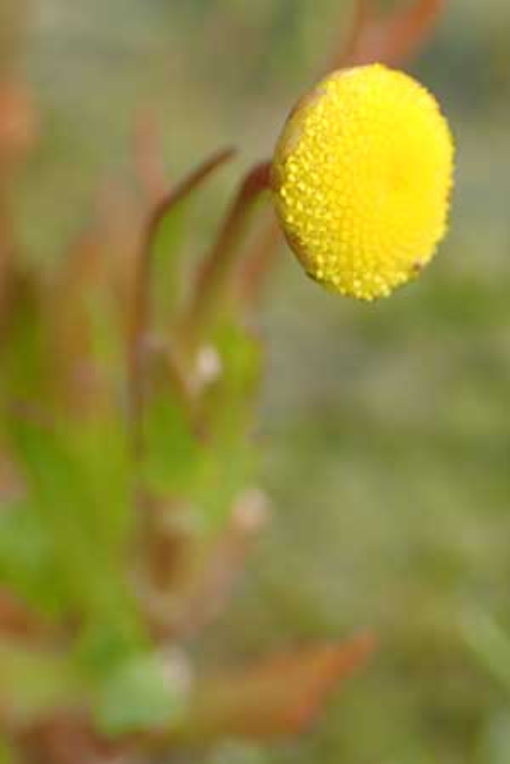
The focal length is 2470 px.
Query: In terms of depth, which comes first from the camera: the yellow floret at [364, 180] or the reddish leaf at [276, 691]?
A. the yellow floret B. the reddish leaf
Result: A.
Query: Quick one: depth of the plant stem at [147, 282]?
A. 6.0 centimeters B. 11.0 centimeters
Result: B.
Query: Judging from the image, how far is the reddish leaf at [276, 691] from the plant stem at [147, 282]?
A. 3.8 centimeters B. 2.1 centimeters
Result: B.
